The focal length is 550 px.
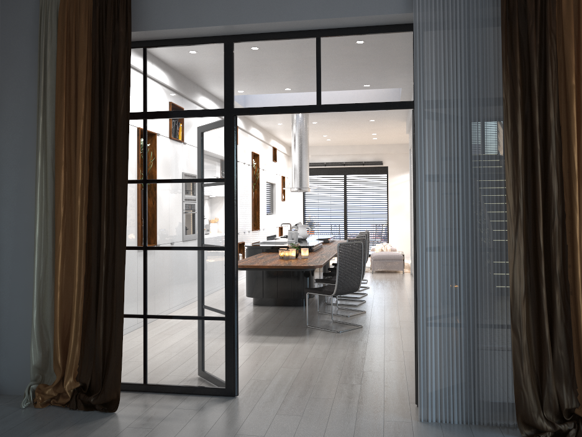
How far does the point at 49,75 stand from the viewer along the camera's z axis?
407 centimetres

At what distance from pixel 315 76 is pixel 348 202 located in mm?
12959

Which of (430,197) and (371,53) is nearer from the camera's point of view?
(430,197)

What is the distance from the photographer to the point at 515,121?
3.42 m

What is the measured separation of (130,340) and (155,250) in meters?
0.73

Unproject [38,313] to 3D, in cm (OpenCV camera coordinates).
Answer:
(-185, 70, 405)

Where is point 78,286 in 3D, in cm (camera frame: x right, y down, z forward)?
(-152, 49, 396)

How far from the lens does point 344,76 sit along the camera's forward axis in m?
3.97

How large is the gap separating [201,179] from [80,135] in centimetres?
92

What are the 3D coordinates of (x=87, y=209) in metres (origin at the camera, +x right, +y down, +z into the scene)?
(-1.48, -0.06, 4.00)

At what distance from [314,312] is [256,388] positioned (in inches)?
129

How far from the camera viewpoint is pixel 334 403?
157 inches

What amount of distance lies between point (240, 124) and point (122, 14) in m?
7.07

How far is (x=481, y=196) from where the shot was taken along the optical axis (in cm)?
356

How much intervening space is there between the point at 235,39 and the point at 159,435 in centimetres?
278

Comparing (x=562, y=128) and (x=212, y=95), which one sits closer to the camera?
(x=562, y=128)

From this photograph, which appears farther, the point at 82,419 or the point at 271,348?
the point at 271,348

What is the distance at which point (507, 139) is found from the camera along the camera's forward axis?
11.2 ft

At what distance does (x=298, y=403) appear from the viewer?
3994mm

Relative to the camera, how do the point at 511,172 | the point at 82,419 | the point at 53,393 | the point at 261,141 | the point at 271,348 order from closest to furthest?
the point at 511,172, the point at 82,419, the point at 53,393, the point at 271,348, the point at 261,141

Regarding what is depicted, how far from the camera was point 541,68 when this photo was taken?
137 inches

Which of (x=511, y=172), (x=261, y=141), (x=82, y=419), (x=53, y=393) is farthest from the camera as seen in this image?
(x=261, y=141)

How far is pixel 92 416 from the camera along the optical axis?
3.76m
